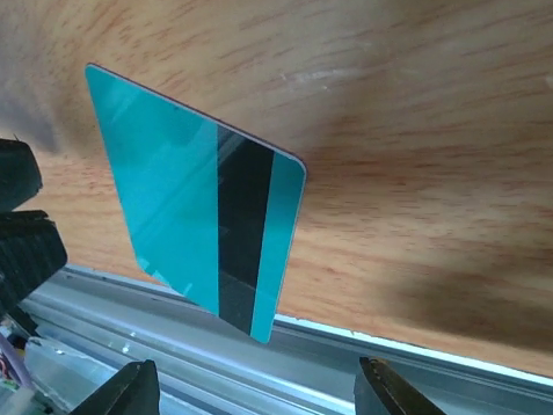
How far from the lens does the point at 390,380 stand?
8.1cm

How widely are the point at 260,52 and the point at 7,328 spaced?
393 mm

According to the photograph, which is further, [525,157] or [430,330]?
[430,330]

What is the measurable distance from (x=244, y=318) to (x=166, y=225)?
41mm

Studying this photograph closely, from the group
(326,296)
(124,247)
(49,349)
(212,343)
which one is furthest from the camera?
(49,349)

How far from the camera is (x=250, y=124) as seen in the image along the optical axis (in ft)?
0.276

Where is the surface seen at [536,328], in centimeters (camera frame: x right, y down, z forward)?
(4.7, 2.2, 8.3)

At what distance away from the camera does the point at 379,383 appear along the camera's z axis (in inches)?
3.25

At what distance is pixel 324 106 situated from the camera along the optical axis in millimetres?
73

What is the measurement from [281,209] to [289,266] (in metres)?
0.019

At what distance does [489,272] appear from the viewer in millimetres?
80

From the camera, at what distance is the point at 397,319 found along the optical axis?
0.337 ft

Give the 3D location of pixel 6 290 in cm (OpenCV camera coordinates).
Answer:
(-6.3, 1.9, 10.2)

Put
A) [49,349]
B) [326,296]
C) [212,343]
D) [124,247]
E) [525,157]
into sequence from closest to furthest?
[525,157]
[326,296]
[124,247]
[212,343]
[49,349]

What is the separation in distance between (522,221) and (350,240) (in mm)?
32

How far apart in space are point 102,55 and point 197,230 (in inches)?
1.95

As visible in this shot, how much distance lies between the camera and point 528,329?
84mm

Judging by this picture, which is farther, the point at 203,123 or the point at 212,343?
the point at 212,343

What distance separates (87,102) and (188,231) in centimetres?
4.2

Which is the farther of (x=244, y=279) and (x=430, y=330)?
(x=244, y=279)

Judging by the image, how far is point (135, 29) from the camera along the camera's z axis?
8.2cm

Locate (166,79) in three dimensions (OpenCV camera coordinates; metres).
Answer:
(-0.021, -0.024, 0.087)

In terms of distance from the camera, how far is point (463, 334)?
95mm
